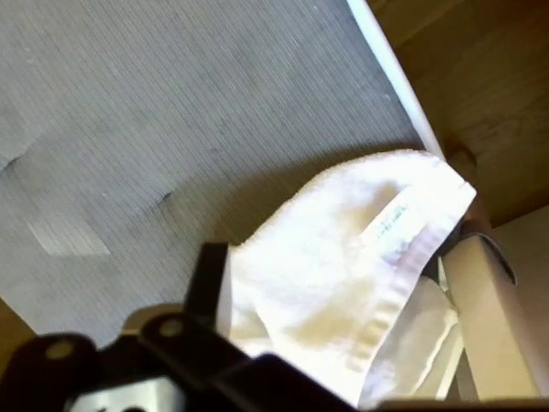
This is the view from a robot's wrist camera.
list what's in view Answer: gripper, white towel, grey ribbed surface, wood floor
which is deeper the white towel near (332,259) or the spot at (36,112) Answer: spot at (36,112)
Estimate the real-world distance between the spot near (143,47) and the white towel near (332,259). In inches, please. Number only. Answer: 8.3
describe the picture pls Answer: A black gripper is next to a white towel at the edge of a grey ribbed surface, with a wooden floor beyond it.
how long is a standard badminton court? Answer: A standard badminton court is 13.4 metres long.
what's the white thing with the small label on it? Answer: It's a white cloth, probably a towel.
